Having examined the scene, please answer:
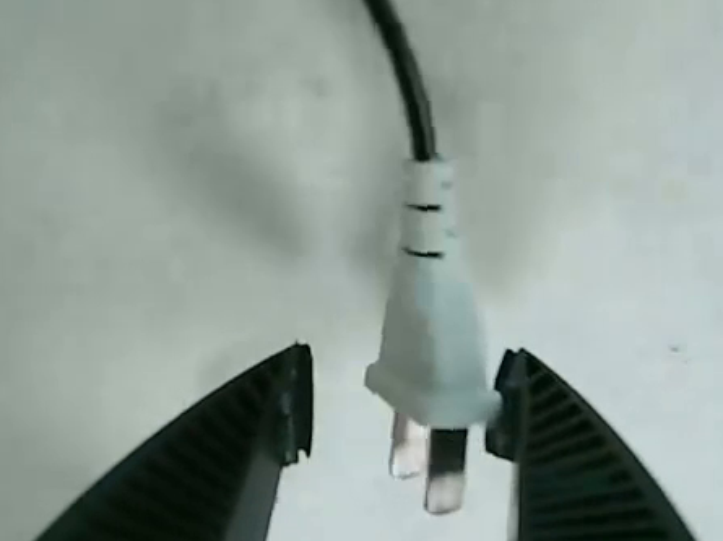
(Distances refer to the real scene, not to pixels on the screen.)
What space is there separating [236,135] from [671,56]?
0.217 ft

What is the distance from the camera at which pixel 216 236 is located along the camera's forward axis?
12.8cm

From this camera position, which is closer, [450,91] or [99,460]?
[450,91]

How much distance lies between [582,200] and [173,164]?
67mm

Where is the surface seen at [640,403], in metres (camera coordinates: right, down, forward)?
(0.054, 0.026, 0.140)

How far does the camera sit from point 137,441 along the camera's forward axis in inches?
6.23

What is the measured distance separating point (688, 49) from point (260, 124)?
0.06m

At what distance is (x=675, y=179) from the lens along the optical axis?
0.378 feet

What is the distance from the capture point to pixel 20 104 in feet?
0.39

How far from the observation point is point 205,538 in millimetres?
88

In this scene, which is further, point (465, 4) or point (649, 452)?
point (649, 452)

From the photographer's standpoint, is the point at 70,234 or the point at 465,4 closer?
the point at 465,4

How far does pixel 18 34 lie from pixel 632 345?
0.11 meters

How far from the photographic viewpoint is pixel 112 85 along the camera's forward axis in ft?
0.38

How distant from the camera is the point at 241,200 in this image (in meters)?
0.12

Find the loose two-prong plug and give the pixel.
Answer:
(431,356)

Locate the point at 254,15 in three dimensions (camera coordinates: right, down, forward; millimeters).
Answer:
(-16, -37, 107)

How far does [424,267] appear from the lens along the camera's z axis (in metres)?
0.11
